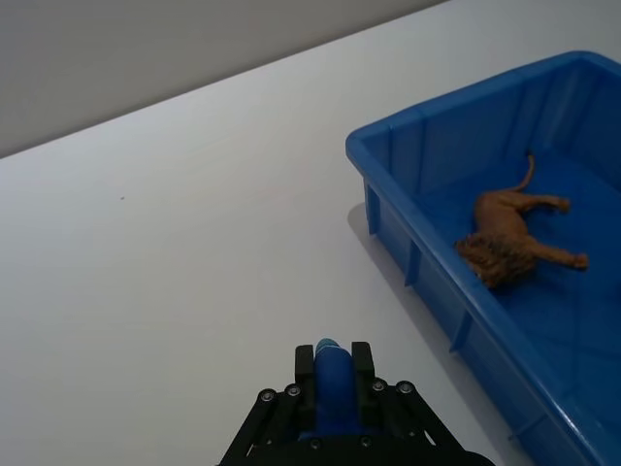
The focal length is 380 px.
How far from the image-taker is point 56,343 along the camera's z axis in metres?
0.23

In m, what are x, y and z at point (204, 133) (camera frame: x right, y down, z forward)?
(-0.103, -0.089, 0.363)

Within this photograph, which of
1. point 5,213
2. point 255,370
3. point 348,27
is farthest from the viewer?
point 348,27

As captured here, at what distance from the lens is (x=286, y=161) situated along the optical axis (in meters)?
0.32

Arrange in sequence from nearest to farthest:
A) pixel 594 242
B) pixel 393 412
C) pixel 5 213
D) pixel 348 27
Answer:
pixel 393 412
pixel 594 242
pixel 5 213
pixel 348 27

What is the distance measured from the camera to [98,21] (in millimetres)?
346

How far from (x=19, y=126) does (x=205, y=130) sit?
18.3 centimetres

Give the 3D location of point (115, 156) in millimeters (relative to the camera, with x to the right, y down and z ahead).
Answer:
(-183, -66, 354)

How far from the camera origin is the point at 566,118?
0.26 m

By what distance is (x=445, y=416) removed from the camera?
0.599ft

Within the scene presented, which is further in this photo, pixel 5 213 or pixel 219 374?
pixel 5 213

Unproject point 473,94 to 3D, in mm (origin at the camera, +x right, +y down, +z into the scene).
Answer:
(95, -79, 225)

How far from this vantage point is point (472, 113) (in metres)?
0.23

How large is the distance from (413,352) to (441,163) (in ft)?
0.40

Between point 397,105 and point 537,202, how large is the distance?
17.4 centimetres

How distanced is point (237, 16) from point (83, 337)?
13.29 inches

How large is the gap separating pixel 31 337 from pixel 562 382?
0.28 meters

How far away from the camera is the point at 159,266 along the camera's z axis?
264mm

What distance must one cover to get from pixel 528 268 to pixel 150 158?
31.0 centimetres

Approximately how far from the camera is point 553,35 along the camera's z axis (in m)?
0.41

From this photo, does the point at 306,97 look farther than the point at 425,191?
Yes

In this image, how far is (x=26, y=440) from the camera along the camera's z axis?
0.20 metres

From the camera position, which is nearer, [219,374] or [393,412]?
[393,412]
